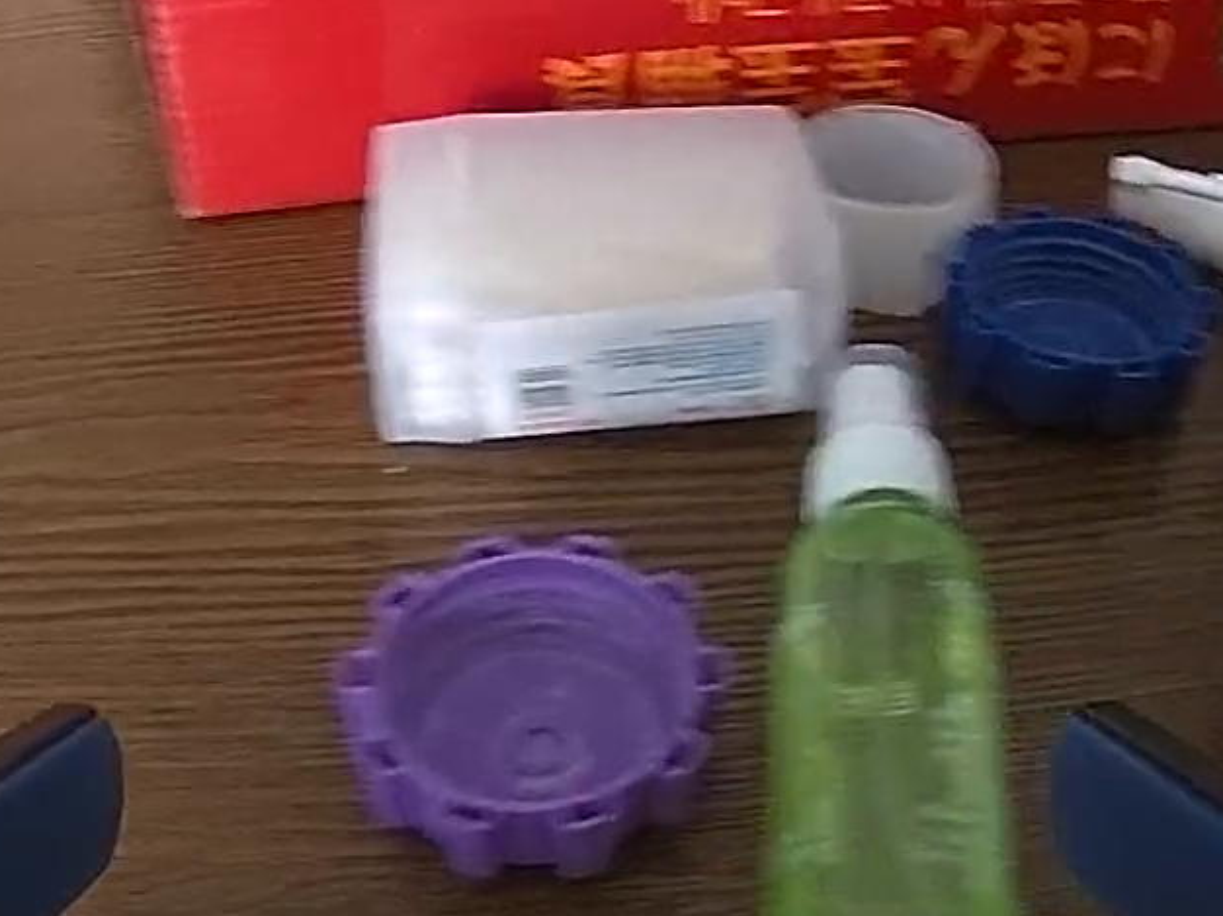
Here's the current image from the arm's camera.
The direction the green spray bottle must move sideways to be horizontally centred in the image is left.
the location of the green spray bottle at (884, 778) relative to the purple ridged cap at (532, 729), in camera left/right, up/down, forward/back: 46 mm to the right, 0 mm down and 28 mm back
